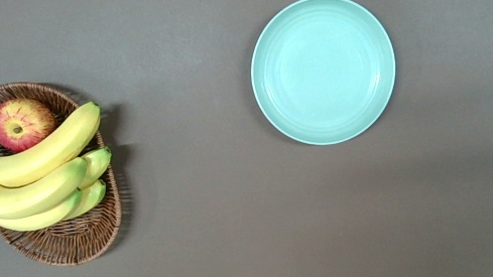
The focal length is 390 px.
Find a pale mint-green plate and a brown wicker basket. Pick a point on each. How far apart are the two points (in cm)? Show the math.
Pale mint-green plate: pixel (324, 54), depth ≈ 55.1 cm
Brown wicker basket: pixel (71, 243), depth ≈ 61.3 cm
Offset in the image plane ≈ 48.1 cm
Depth offset = 61.3 - 55.1 = 6.2 cm
Straight-line distance = √(offset in the image plane² + depth offset²) = √(48.1² + 6.2²) = 48.5 cm
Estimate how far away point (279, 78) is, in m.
0.56
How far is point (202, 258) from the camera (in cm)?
64.0
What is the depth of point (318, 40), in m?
0.55
